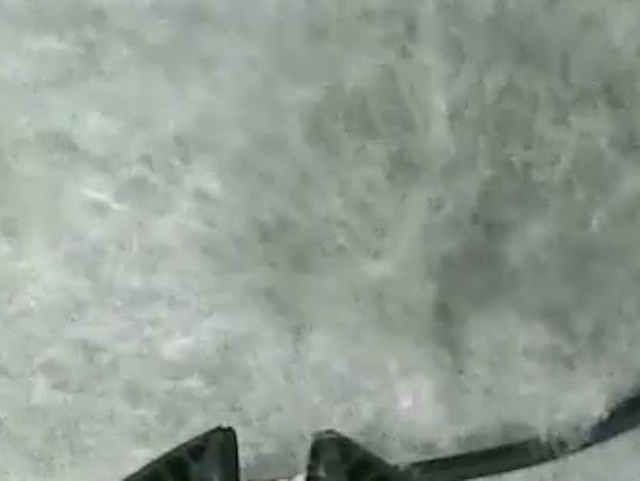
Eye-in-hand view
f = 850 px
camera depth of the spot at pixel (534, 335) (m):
0.146
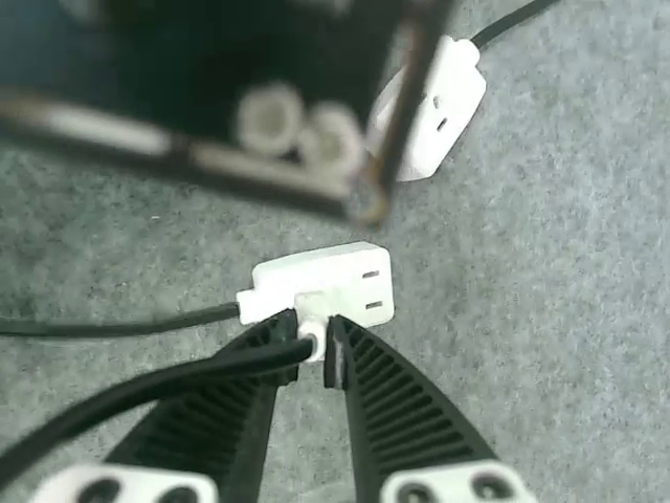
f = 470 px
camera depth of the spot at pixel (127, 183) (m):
0.182
